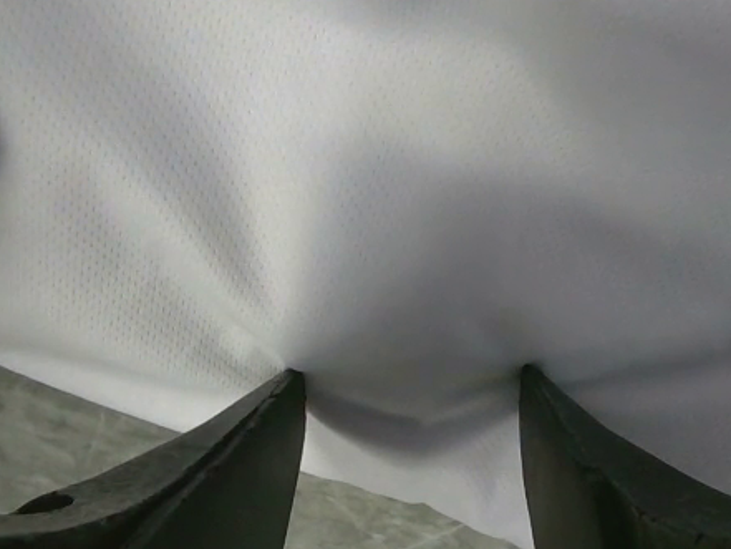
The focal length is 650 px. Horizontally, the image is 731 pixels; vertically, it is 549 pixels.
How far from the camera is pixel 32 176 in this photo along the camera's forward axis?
0.527ft

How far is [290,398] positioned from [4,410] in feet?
0.513

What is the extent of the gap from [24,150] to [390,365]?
0.097 metres

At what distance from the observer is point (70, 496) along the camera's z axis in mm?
80

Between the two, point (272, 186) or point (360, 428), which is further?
point (360, 428)

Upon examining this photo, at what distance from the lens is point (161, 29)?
125 mm

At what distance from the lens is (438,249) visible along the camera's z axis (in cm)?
12.9

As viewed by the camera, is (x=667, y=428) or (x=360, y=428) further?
(x=360, y=428)

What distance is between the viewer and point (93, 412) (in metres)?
0.224

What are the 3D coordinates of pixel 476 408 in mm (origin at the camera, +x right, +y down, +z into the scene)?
(27, 32, 154)

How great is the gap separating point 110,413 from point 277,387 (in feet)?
0.373

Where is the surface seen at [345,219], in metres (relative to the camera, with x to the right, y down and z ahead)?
(-0.004, -0.011, 0.132)

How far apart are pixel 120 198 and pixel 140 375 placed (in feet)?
0.171

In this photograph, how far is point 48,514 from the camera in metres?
0.071

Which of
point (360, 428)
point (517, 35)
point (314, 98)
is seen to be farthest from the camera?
point (360, 428)

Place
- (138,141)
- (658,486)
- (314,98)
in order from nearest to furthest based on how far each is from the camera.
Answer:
(658,486) → (314,98) → (138,141)

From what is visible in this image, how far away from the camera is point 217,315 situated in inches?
6.33

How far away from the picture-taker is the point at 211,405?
180mm

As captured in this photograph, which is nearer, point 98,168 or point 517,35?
point 517,35

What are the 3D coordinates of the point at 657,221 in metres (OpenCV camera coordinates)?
(0.050, -0.009, 0.108)

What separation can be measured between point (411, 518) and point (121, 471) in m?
0.132

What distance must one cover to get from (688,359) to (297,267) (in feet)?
0.272

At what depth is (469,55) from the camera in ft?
0.343
